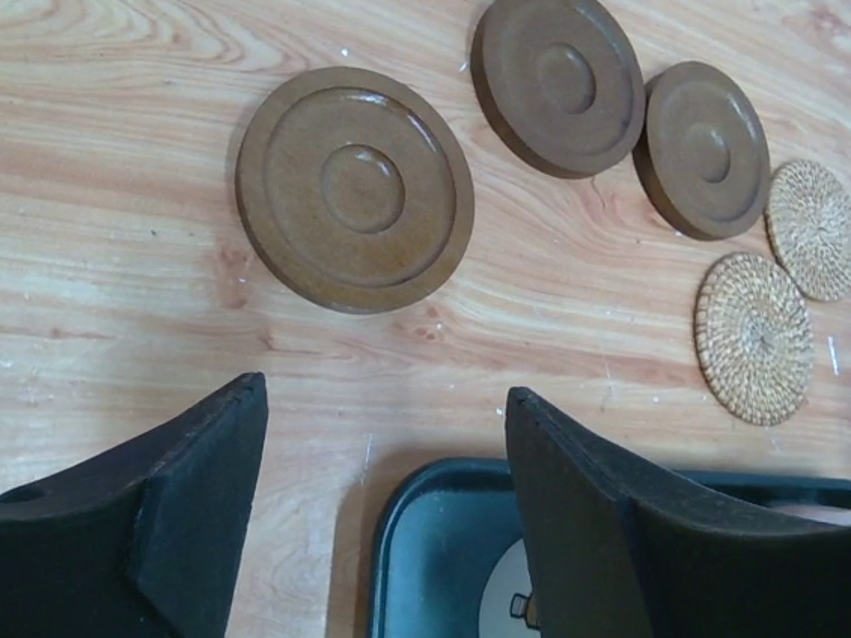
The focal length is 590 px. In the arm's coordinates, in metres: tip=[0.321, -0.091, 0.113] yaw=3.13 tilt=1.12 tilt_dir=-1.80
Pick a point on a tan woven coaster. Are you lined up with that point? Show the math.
Tan woven coaster: at (755, 336)
Where the gripper would land if lowered vertically: (287, 412)
Gap right in the picture ≈ 0.292 m
Gap up in the picture ≈ 0.058 m
Picture right, in the arm's axes = (cos(yaw), sin(yaw)) = (cos(3.13), sin(3.13)) = (-1.000, 0.012)
Picture up, in the arm's axes = (-sin(yaw), cos(yaw)) = (-0.012, -1.000)
Move = gap right × picture right + gap up × picture up = 0.292 × (-1.000, 0.012) + 0.058 × (-0.012, -1.000) = (-0.293, -0.054) m
Target = tip + move = (0.321, -0.091) + (-0.293, -0.054) = (0.028, -0.145) m
Distance to move = √((-0.293)² + (-0.054)²) = 0.298 m
Lined up (within 0.02 m)? 0.298 ≥ 0.02, so no
